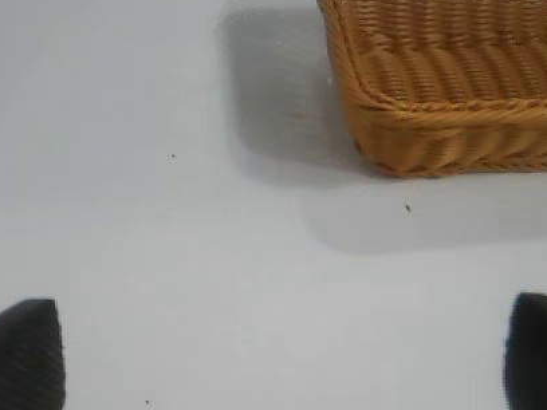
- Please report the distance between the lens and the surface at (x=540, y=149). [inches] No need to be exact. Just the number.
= 18
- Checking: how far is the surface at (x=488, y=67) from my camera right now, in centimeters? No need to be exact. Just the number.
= 54
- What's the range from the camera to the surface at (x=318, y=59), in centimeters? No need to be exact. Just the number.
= 56
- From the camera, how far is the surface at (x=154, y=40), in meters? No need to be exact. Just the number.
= 0.56
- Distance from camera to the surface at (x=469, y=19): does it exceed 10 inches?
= Yes
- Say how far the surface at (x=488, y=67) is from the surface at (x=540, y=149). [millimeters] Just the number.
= 112
